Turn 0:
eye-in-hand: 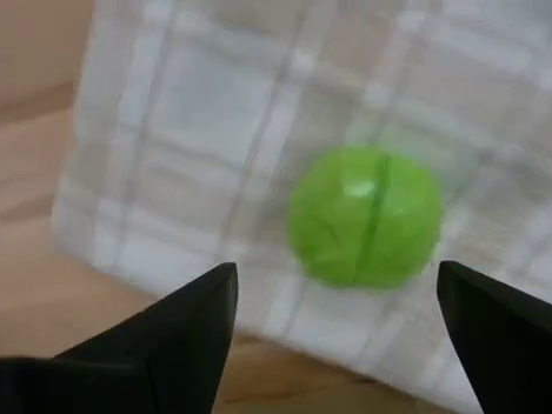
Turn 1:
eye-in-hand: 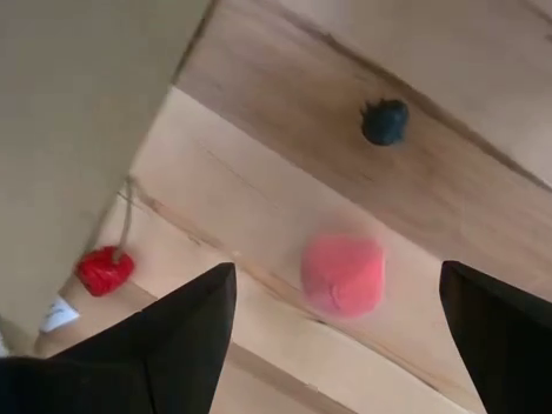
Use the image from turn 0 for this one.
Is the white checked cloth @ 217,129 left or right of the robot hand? left
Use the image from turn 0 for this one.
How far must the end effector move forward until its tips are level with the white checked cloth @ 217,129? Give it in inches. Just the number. 1.7
